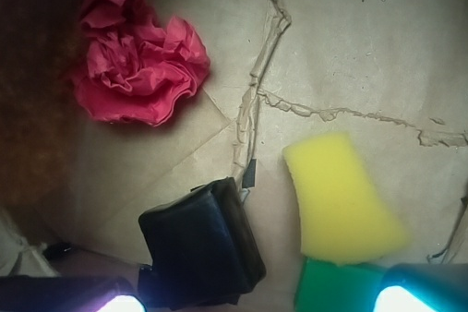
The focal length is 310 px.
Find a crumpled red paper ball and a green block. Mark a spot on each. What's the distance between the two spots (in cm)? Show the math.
Crumpled red paper ball: pixel (137, 52), depth: about 12.5 cm
Green block: pixel (341, 295), depth: about 13.6 cm
Gap in the image plane: about 13.8 cm
Depth gap = 13.6 - 12.5 = 1.1 cm
Total distance = sqrt(gap in the image plane^2 + depth gap^2) = sqrt(13.8^2 + 1.1^2) = 13.8 cm
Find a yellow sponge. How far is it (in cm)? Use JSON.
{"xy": [342, 198], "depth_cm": 12.3}
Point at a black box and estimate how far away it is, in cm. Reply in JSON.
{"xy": [201, 244], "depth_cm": 12.7}
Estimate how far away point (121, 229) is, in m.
0.16
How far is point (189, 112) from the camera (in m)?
0.15
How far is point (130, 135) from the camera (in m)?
0.16
